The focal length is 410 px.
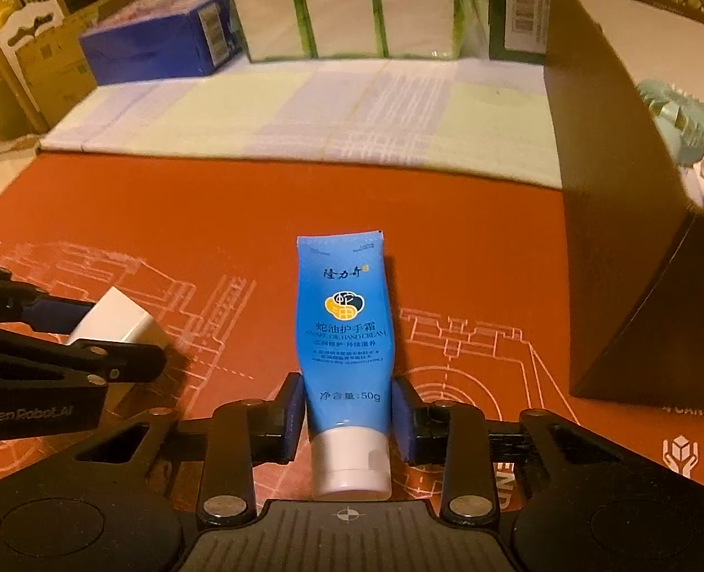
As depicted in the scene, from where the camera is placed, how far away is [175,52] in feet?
1.375

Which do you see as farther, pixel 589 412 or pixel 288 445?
pixel 589 412

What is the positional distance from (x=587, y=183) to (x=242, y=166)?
0.246 metres

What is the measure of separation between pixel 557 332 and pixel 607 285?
5.5cm

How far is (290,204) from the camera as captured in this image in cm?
27.8

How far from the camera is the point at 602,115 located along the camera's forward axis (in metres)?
0.164

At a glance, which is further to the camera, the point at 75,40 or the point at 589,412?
the point at 75,40

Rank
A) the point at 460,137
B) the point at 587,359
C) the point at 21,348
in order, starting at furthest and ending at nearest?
the point at 460,137 > the point at 587,359 > the point at 21,348

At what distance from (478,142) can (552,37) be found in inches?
5.44

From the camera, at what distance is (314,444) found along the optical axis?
0.126 metres

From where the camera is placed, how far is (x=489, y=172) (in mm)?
274

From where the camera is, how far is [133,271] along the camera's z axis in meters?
0.256

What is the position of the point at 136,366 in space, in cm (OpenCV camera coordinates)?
(-9.2, 3.5, 16.2)

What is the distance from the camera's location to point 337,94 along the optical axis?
1.195ft

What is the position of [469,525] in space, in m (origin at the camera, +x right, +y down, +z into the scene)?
(0.018, 0.037, 0.055)

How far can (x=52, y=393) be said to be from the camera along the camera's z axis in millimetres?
101

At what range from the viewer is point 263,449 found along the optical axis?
93mm

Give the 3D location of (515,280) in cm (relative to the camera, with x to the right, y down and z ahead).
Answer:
(9.0, -0.3, 21.9)

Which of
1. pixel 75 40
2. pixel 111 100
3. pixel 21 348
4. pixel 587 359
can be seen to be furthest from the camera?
pixel 75 40

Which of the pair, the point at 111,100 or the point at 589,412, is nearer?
the point at 589,412

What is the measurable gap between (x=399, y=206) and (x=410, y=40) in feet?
0.785

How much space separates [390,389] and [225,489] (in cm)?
8.3

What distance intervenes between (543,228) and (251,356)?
7.37 inches
